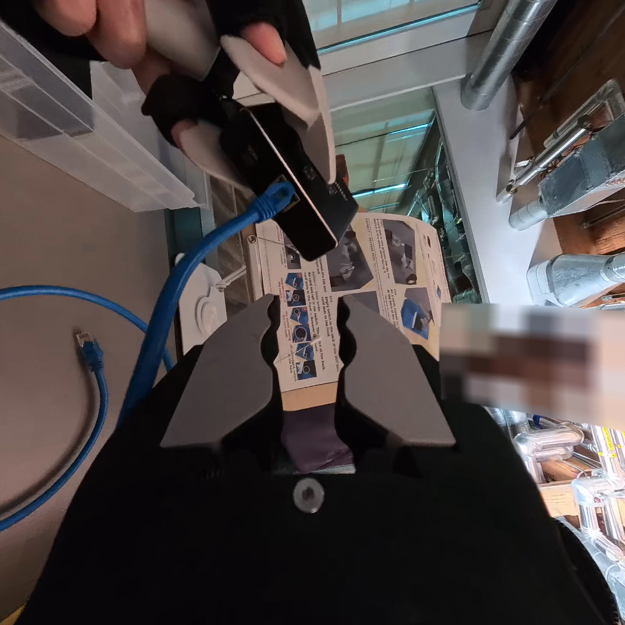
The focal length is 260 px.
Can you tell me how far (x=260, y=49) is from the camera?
120 mm

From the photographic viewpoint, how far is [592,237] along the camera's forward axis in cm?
251.7

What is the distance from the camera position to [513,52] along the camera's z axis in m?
2.213

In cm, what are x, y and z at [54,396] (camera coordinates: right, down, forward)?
(-22.4, 7.3, 22.8)

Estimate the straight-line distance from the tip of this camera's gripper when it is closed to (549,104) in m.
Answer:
4.134

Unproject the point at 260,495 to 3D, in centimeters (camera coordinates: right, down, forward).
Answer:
(-1.0, 3.5, 5.0)

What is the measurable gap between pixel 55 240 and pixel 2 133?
0.089m

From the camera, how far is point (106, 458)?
0.198 feet

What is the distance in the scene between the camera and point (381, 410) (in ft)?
0.233

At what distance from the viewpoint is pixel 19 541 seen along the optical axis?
0.623 ft

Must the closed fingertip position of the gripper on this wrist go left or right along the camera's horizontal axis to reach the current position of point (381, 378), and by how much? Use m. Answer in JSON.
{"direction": "right", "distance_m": 0.023}

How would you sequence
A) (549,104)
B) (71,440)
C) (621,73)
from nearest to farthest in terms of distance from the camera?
(71,440) < (621,73) < (549,104)

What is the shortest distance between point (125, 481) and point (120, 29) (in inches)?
6.55

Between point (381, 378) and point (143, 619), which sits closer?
point (143, 619)

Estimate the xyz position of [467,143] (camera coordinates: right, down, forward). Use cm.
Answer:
(162.3, -176.5, 273.7)

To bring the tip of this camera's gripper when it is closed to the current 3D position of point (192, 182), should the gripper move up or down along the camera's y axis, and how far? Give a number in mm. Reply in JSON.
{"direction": "up", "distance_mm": 173}

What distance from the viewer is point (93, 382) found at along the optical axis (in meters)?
0.263

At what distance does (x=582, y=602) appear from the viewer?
1.63 inches

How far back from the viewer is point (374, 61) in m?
2.813

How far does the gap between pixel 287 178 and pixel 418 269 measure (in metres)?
0.419

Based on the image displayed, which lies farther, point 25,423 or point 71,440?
point 71,440

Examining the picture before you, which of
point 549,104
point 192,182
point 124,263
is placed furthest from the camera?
point 549,104

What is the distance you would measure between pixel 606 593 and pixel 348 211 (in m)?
2.086

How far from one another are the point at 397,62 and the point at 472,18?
0.724m

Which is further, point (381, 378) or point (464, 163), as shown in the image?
point (464, 163)

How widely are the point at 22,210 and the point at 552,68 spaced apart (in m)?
4.224

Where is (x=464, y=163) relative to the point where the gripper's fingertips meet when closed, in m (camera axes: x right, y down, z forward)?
(1.581, -1.536, 2.576)
